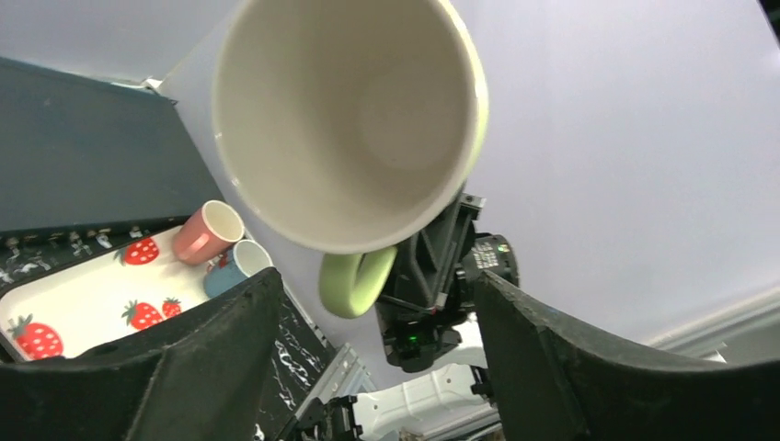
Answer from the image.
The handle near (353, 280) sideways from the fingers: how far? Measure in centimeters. Left: 0.8cm
